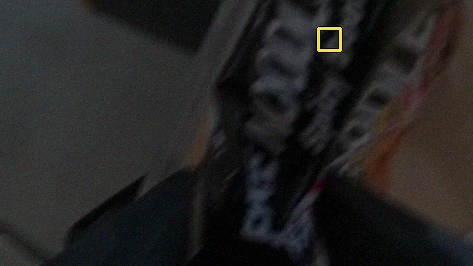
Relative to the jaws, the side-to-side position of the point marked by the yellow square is 0.4 inches to the right.
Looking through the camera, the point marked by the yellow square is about 3.1 inches away.
